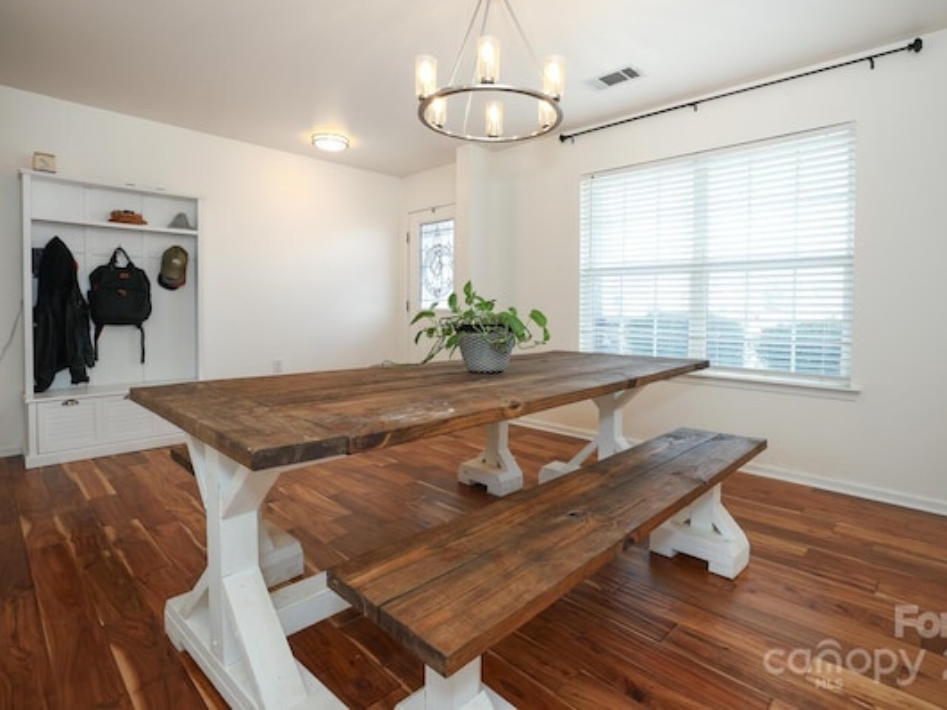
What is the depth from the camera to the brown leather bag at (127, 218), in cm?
358.0
